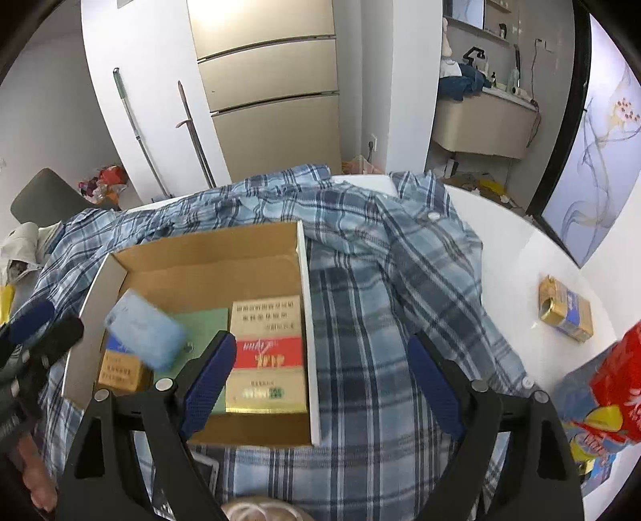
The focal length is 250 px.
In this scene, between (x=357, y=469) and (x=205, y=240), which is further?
(x=205, y=240)

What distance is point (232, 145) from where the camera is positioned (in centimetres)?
92.0

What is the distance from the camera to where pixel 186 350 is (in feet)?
0.597

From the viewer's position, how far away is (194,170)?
4.765ft

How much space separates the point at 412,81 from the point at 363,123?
0.580 m

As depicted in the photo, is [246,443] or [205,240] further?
[205,240]

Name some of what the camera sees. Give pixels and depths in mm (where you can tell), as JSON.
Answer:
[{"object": "blue plaid shirt", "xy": [381, 281], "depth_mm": 211}, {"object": "chair", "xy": [44, 196]}, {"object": "red-and-gold pack", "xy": [269, 353], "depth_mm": 163}, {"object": "open cardboard box", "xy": [200, 257], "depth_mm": 241}, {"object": "white table", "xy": [521, 261], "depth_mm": 231}, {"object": "gold-and-blue pack", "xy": [566, 315]}]

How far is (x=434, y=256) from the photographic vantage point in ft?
0.616

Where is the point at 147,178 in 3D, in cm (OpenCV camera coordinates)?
(-125.9, -64.8, 139.1)

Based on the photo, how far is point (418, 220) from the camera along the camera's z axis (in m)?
0.224

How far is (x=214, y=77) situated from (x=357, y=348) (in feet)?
3.354

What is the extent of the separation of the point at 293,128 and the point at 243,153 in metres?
0.242

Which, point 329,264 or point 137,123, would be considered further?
point 137,123

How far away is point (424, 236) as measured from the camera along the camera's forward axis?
0.666ft

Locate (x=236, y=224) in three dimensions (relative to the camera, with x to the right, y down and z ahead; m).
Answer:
(-0.103, -0.054, 0.288)

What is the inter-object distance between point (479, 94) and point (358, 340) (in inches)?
52.56

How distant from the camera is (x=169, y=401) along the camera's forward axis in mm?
61

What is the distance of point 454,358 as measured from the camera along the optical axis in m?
0.134
